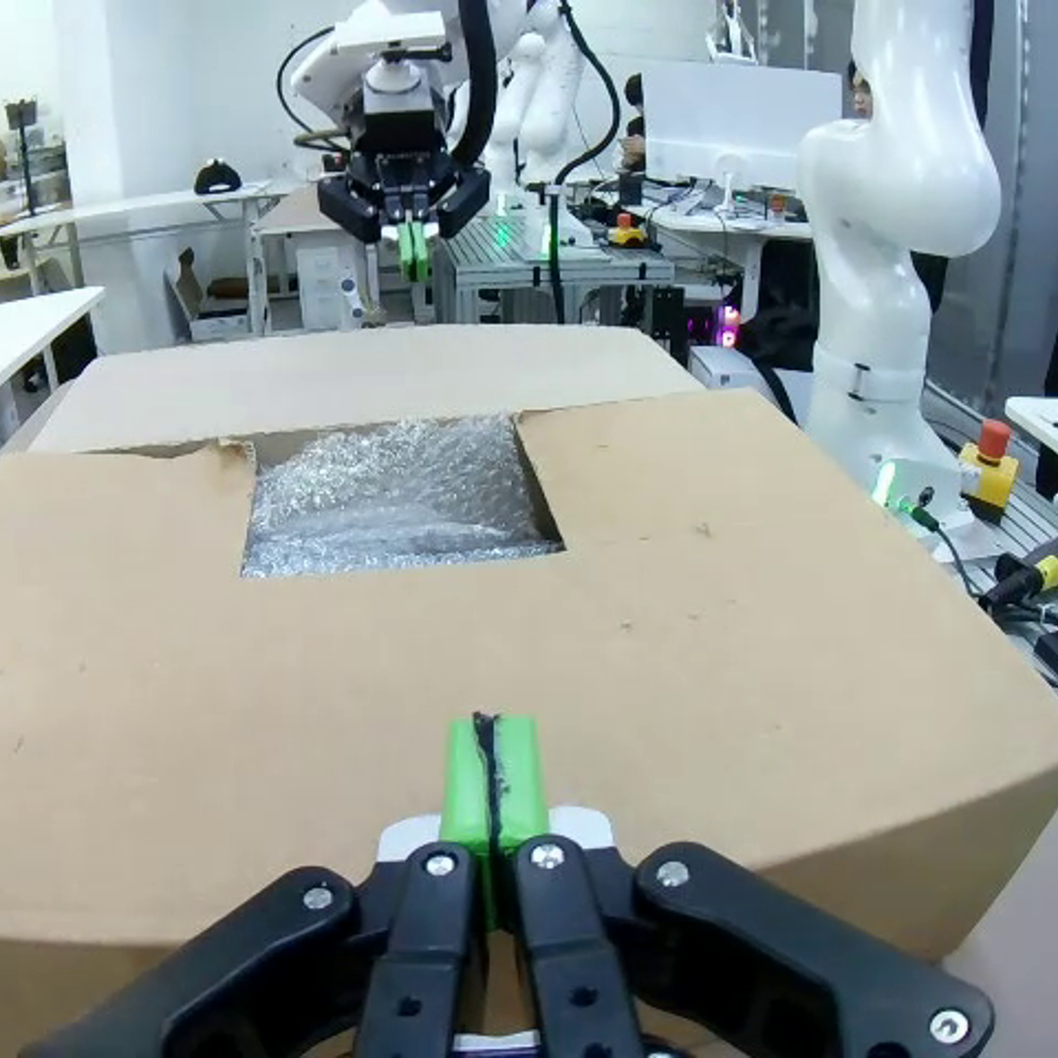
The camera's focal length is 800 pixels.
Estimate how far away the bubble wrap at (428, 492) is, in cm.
30.2
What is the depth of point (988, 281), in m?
2.836
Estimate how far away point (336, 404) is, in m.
0.370
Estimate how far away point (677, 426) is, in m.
0.330
